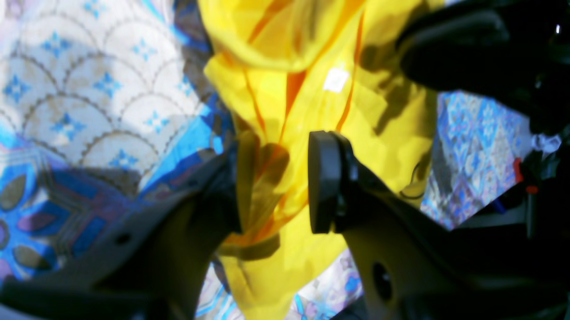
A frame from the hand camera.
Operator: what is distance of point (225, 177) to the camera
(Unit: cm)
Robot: 9.0 centimetres or so.
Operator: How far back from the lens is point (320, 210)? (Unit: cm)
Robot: 9.1 centimetres from the camera.
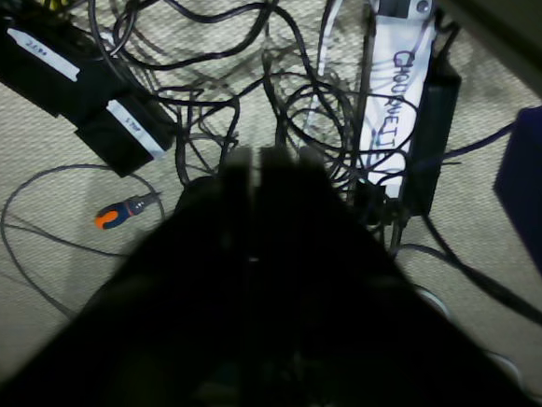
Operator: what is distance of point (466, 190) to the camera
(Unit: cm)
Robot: 85.7 centimetres or so.
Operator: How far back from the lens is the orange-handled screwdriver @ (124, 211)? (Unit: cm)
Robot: 84.7 centimetres from the camera.
